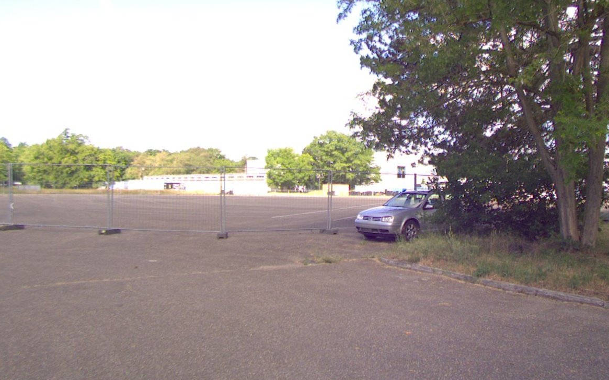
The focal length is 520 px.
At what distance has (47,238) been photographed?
1434cm

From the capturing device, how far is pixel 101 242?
13352 mm

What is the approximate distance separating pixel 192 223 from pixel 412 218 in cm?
928

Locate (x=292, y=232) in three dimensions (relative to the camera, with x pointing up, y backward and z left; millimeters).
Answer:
(-1280, -16474, 329)

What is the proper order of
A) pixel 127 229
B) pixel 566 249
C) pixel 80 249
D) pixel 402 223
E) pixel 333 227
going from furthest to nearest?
pixel 333 227, pixel 127 229, pixel 402 223, pixel 80 249, pixel 566 249

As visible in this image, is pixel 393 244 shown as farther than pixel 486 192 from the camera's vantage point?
Yes

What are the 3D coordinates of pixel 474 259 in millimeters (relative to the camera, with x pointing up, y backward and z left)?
(-1212, -9221, -3108)

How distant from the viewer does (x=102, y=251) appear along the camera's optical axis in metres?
11.7

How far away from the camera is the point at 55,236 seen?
14.8 m

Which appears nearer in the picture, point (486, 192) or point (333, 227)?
point (486, 192)

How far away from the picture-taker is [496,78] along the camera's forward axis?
10.7 m

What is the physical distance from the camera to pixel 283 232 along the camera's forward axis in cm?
1650

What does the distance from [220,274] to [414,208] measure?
6986mm

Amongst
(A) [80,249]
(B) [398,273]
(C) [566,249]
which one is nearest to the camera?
(B) [398,273]

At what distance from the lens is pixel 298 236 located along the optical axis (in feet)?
50.1

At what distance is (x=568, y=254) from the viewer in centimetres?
927

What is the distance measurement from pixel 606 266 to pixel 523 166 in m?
4.36

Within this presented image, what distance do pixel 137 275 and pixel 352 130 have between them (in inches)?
233

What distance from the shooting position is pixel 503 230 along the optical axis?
11.3m

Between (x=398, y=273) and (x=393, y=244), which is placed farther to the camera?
(x=393, y=244)

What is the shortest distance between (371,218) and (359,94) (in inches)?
145

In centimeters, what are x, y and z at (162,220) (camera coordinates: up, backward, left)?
(-116, -2113, 556)

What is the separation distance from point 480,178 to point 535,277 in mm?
2982
